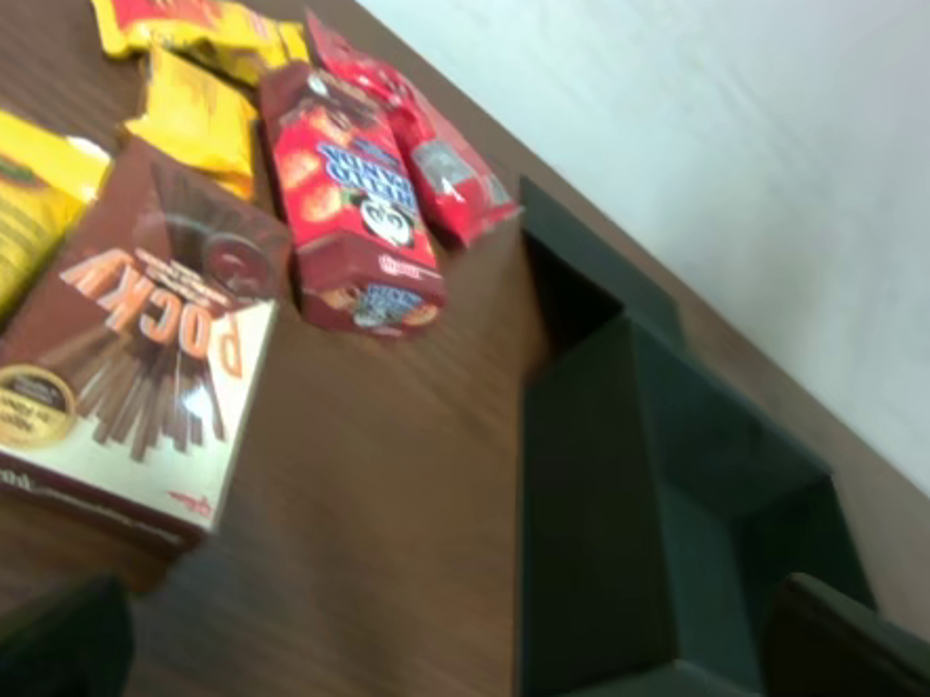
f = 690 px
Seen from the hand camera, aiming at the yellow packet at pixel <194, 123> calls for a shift up.
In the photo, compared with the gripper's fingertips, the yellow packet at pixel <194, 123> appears higher.
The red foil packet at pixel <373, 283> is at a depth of 30.0cm.
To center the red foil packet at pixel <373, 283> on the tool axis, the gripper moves 2.9cm to the left and 2.7cm down.
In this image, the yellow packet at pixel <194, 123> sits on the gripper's left.
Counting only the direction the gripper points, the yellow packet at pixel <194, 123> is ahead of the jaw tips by 24.5cm.
